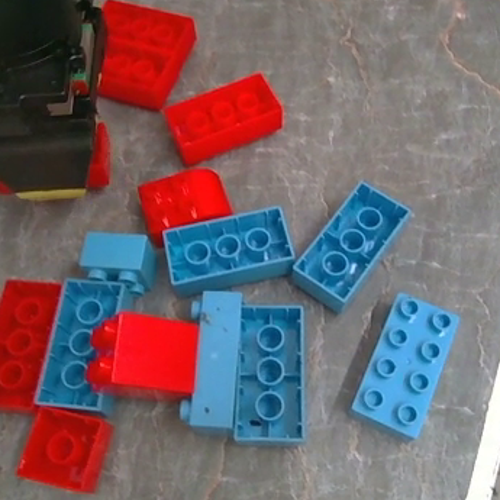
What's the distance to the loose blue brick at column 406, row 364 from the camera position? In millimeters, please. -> About 267 mm
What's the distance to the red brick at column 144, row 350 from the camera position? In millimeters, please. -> About 249 mm
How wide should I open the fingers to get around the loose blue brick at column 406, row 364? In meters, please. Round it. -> About 0.03 m
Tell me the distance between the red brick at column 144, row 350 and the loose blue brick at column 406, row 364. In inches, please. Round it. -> About 5 in
